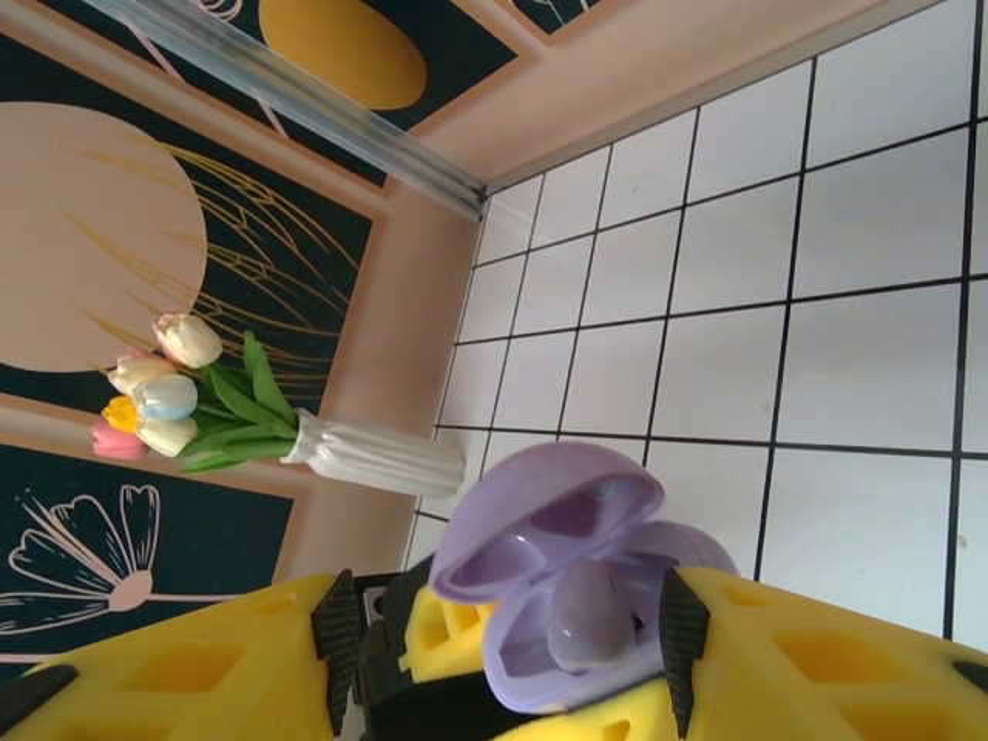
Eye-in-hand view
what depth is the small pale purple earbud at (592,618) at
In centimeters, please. around 9.9 centimeters
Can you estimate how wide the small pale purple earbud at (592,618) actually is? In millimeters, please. around 14 millimeters
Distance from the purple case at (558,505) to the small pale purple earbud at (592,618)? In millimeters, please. around 20 millimeters
